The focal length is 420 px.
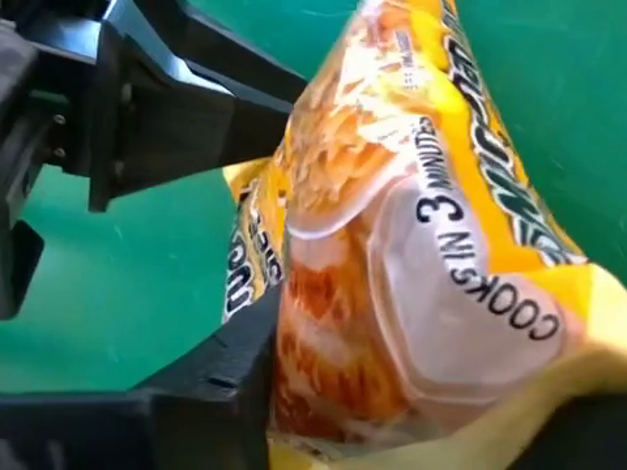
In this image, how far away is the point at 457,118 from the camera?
7.9 cm

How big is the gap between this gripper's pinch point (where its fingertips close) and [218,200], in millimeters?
125

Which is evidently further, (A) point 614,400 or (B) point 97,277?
(B) point 97,277

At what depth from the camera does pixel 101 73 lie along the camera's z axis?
12.5 cm

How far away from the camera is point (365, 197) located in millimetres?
75

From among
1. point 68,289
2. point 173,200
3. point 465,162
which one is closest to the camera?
point 465,162

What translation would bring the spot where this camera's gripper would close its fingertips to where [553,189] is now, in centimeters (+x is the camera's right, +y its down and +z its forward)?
(5.0, -3.1, 0.5)

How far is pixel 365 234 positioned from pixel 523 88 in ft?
0.281

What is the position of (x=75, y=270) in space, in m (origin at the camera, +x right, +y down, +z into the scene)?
(-0.166, 0.025, 0.305)

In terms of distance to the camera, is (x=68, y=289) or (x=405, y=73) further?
(x=68, y=289)

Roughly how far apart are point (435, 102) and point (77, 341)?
281mm

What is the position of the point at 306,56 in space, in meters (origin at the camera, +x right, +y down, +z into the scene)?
(-0.003, -0.080, 0.191)

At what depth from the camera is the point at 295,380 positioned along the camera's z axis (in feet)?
0.263

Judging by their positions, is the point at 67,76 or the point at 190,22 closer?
the point at 67,76

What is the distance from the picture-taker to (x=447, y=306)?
6.0 cm

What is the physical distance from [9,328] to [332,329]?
1.292 feet

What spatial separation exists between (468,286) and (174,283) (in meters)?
0.189

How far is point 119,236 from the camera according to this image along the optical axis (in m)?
0.271

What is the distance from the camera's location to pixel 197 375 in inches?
2.45

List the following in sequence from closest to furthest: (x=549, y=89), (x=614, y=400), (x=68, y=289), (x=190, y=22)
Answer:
(x=614, y=400) < (x=549, y=89) < (x=190, y=22) < (x=68, y=289)

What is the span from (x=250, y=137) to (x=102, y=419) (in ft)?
0.421

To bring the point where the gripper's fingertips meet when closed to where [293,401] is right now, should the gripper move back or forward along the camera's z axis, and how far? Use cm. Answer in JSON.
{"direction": "back", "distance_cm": 2.8}

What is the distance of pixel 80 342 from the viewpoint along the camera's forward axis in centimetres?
27.7

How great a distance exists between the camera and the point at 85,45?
0.126m

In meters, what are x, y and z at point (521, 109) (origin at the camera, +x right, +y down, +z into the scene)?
(0.062, -0.037, 0.123)

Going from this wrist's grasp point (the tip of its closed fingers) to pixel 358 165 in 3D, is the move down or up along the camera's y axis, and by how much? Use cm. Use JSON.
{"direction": "up", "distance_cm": 3.2}
